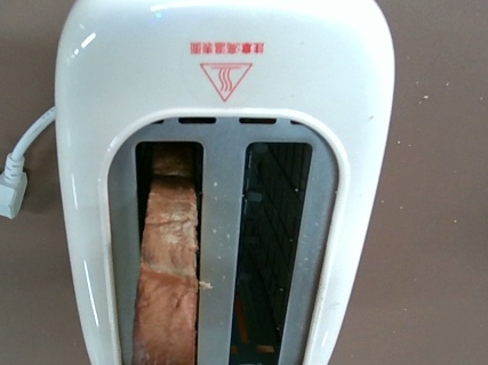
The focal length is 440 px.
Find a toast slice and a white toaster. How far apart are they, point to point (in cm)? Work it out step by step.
Toast slice: pixel (169, 285), depth ≈ 13.4 cm
White toaster: pixel (220, 11), depth ≈ 13.7 cm
Difference in the image plane ≈ 8.6 cm
Depth difference = 13.7 - 13.4 = 0.3 cm
Distance = √(difference in the image plane² + depth difference²) = √(8.6² + 0.3²) = 8.6 cm
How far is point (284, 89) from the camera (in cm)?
14.9
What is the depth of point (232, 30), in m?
0.139
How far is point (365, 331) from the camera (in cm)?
43.1
